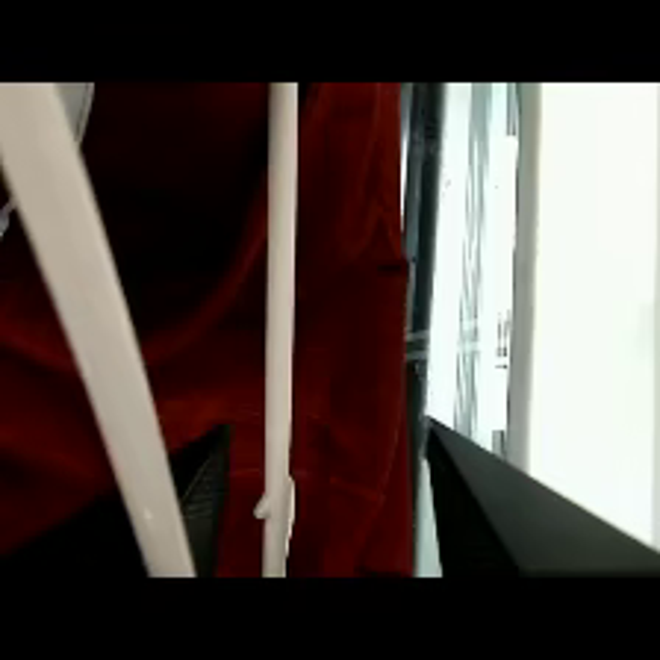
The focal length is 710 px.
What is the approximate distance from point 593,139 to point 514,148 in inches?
1.52

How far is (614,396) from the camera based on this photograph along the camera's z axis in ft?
0.978

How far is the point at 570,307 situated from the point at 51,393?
0.682 feet

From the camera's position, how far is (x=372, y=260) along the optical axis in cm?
25.5

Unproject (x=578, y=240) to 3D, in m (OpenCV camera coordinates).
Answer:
(0.116, -0.043, 0.303)

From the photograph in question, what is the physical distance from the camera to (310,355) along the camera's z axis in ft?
0.809

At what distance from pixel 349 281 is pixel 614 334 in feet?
0.417

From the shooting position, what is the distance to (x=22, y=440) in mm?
214

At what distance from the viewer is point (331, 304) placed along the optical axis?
250 millimetres

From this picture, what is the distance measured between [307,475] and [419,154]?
142mm

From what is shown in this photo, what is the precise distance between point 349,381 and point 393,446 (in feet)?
0.088

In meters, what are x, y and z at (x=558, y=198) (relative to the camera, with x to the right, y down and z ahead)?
(0.107, -0.061, 0.303)

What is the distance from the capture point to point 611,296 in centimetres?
30.3

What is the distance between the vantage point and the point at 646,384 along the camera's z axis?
302mm

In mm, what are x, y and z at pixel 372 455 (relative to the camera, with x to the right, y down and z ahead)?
(22, 39, 241)

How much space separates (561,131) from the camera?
0.307 metres

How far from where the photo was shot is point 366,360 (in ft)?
0.811

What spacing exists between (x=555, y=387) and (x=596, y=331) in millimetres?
31
